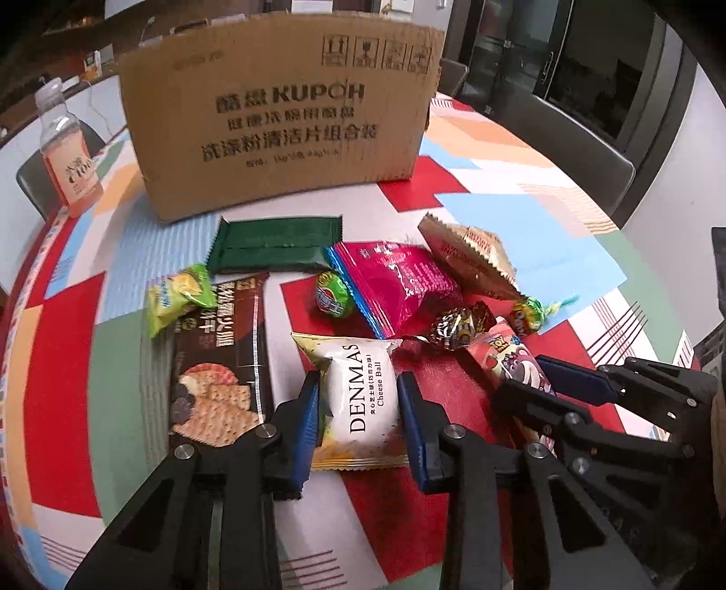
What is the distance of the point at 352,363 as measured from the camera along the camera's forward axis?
10.6cm

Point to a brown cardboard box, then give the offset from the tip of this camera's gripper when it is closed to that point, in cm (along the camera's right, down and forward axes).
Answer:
(282, 113), offset (-5.3, -16.9, 2.2)

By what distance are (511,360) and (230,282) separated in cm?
16.1

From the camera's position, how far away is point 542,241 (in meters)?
0.227

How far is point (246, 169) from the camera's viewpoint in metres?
0.179

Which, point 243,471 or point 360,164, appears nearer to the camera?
point 243,471

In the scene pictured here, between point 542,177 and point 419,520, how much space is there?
455 mm

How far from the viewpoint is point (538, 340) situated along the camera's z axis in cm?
16.1

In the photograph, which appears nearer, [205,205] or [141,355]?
[141,355]

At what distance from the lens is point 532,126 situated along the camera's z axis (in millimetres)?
479

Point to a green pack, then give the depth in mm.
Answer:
(277, 244), 174 mm

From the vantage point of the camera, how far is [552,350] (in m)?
0.158

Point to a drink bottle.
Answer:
(67, 149)

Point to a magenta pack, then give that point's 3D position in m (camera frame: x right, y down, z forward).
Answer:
(399,286), at (0.019, -0.011, 0.133)

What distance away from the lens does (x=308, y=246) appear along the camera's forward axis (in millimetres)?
177

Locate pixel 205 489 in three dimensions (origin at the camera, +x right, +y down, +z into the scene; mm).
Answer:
(-46, 54, 61)

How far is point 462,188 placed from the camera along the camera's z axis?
257 mm

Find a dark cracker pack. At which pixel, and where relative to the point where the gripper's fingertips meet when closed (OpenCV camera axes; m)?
[222,353], offset (-0.066, -0.013, -0.009)

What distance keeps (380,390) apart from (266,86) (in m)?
0.189

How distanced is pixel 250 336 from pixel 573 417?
0.152m

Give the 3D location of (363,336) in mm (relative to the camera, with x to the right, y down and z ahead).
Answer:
(2, 15, 150)

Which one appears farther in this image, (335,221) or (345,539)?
(335,221)
